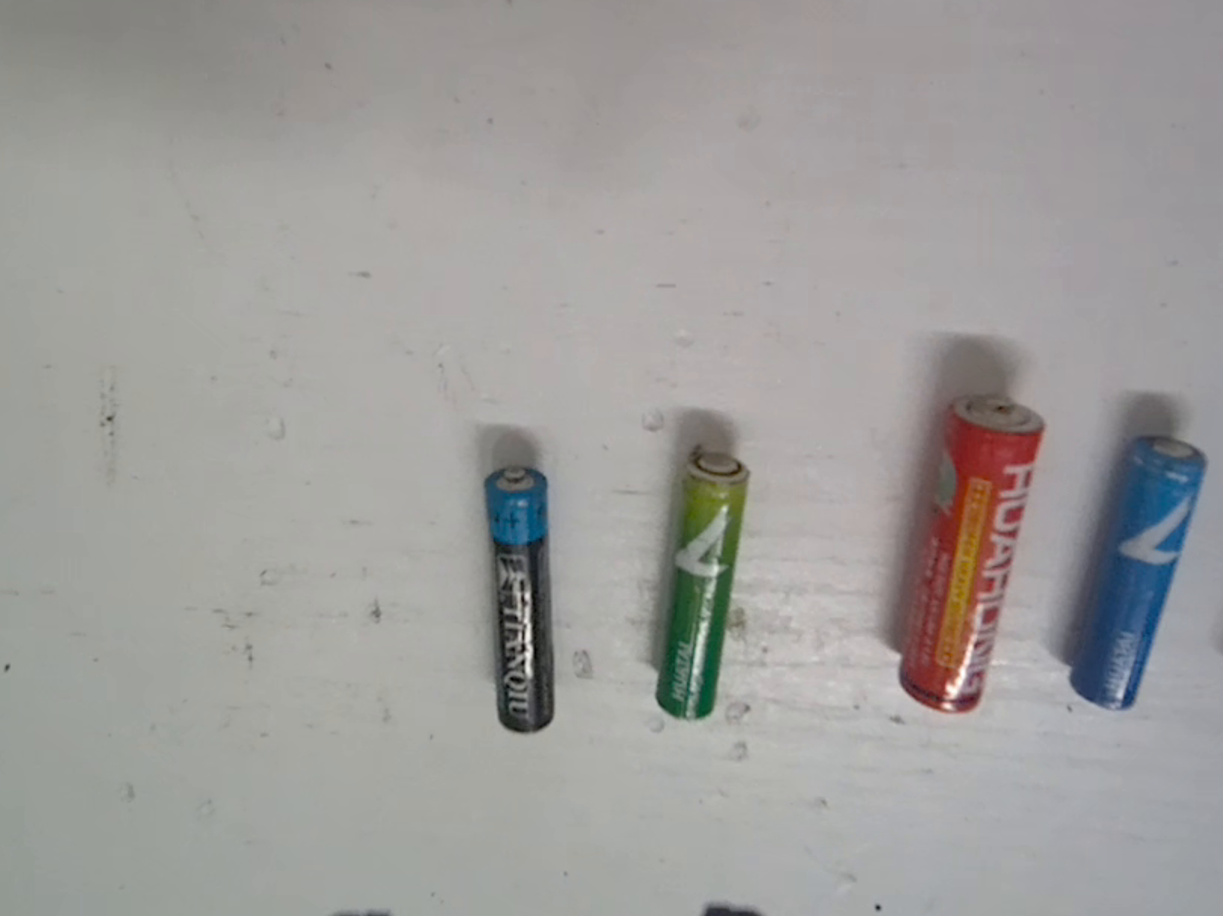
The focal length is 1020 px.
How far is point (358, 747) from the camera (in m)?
0.18
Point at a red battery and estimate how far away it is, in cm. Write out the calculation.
Pixel: (994, 427)
Opposite edges: (937, 708), (999, 397)
Size in pixels = sqrt((999 - 937)^2 + (708 - 397)^2) = 317 px
Actual size: about 4.9 cm
Distance = focal length * actual size / size in pixels = 1020 * 4.9 / 317 = 15.8 cm
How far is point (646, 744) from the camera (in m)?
0.18
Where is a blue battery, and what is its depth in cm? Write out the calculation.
Pixel: (1164, 465)
Opposite edges: (1095, 704), (1173, 437)
Size in pixels = sqrt((1173 - 1095)^2 + (704 - 437)^2) = 278 px
Actual size: about 4.4 cm
Distance = focal length * actual size / size in pixels = 1020 * 4.4 / 278 = 16.1 cm
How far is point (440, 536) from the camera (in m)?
0.17
